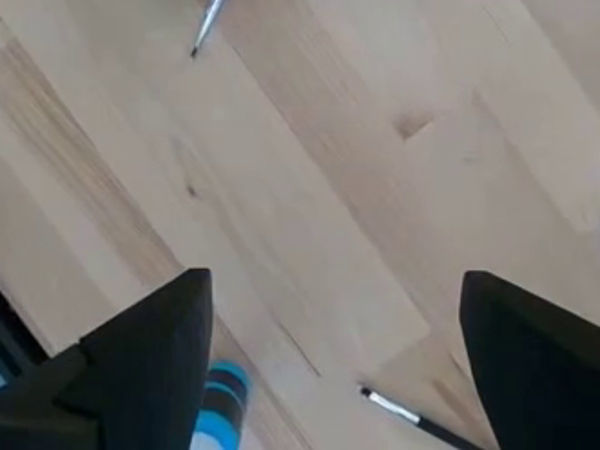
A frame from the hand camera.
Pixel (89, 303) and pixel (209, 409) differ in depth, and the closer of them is pixel (209, 409).
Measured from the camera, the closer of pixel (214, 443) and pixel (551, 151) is pixel (214, 443).
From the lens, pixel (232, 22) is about 315 mm away.
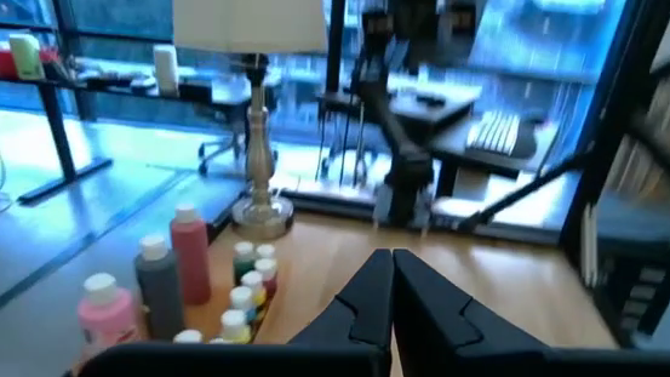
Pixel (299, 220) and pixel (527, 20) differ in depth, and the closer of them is pixel (299, 220).
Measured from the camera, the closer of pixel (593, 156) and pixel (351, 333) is pixel (351, 333).
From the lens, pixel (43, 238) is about 2204 mm away.
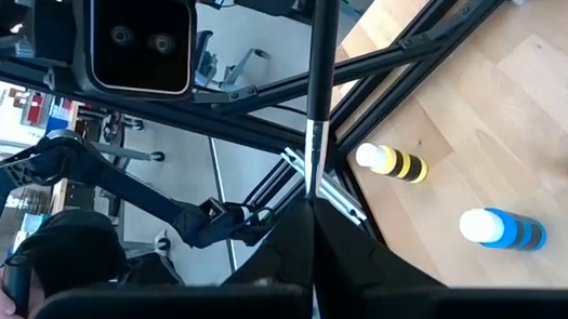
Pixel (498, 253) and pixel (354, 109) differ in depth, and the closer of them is pixel (498, 253).
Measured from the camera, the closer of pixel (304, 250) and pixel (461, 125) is pixel (304, 250).
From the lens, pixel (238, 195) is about 2492 mm away.
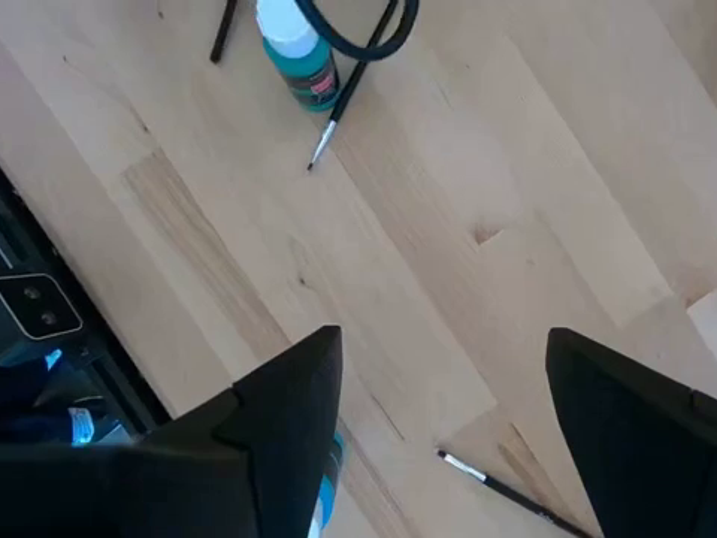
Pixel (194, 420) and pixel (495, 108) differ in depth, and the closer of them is pixel (194, 420).
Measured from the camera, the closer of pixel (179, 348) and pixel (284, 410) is pixel (284, 410).
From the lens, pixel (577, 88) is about 312 mm away.
